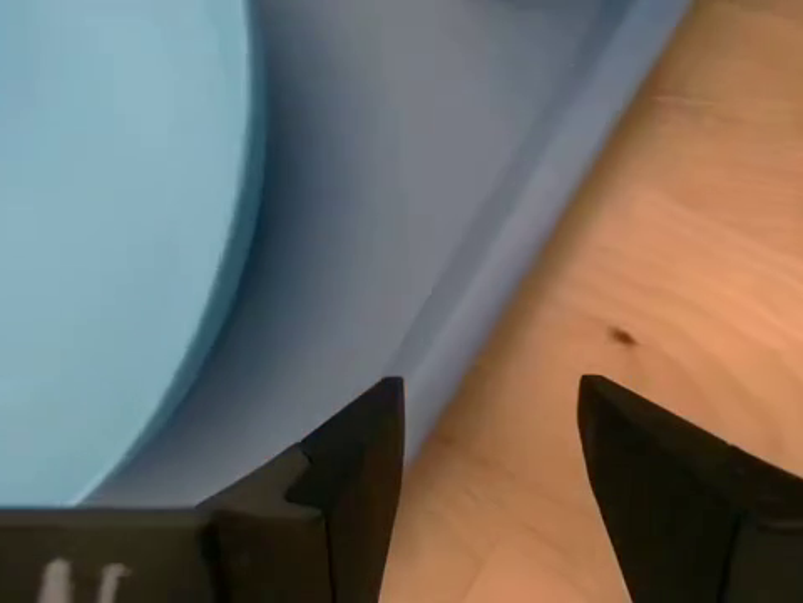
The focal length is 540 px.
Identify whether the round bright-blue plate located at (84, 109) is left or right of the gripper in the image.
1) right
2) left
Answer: 2)
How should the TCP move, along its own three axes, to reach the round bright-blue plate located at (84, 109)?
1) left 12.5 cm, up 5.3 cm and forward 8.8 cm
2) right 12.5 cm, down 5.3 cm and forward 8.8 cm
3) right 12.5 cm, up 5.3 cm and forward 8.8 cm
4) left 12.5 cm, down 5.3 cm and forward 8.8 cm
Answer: 1)
